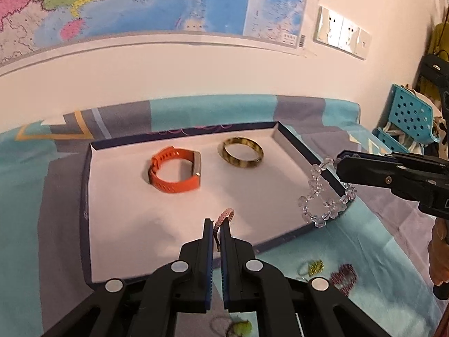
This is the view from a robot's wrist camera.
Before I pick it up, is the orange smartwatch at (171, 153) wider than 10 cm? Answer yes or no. No
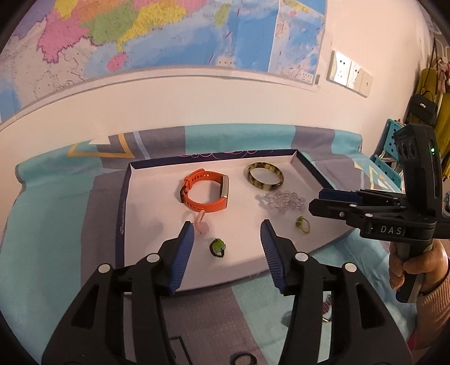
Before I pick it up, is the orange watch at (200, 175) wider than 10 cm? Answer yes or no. No
